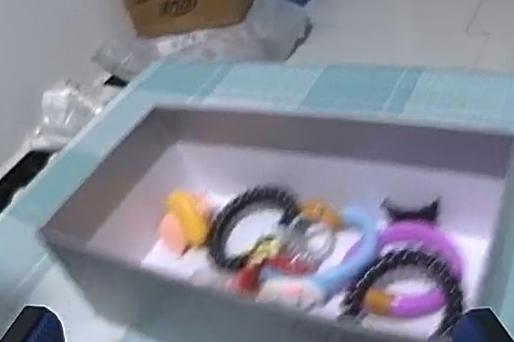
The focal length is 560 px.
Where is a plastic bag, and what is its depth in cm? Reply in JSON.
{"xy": [277, 23], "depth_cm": 123.4}
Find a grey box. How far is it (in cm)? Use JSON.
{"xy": [99, 233], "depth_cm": 26.0}
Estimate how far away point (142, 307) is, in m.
0.220
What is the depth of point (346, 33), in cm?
130.1
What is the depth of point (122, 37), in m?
1.263
